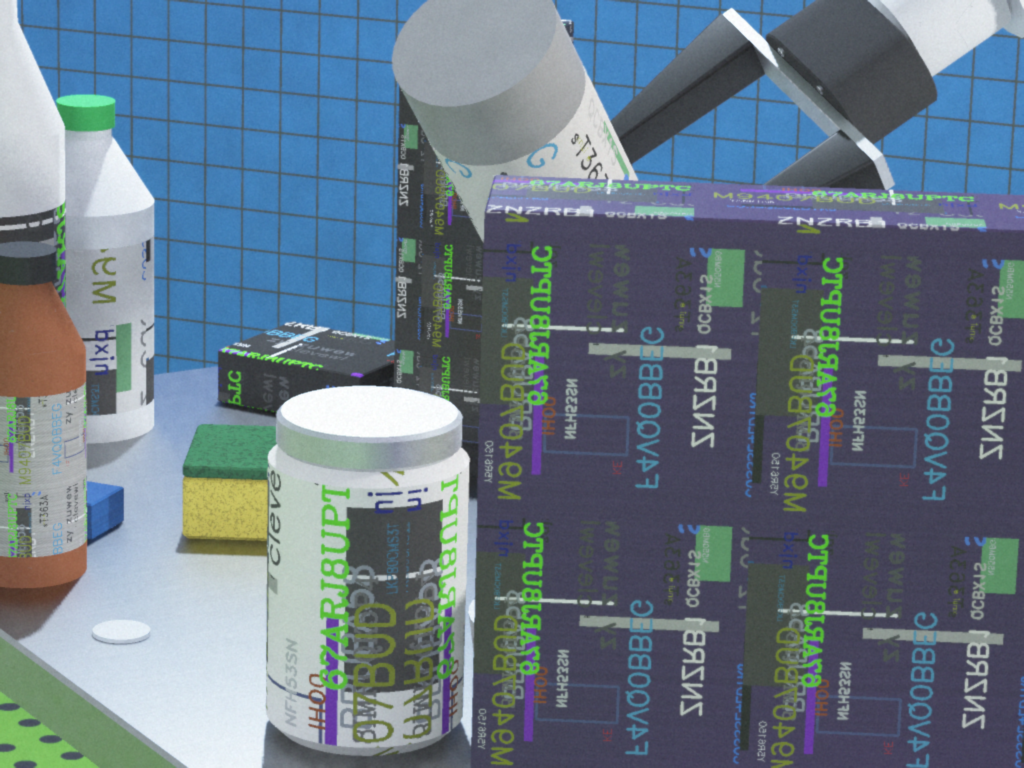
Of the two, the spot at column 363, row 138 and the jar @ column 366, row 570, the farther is the spot at column 363, row 138.
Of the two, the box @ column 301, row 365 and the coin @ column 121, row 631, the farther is the box.
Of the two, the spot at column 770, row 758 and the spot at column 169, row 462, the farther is the spot at column 169, row 462.
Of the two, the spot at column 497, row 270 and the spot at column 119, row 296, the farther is the spot at column 119, row 296.
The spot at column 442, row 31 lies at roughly 1.62 metres from the camera.
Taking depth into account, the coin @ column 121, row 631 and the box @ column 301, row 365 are 0.35 metres apart.
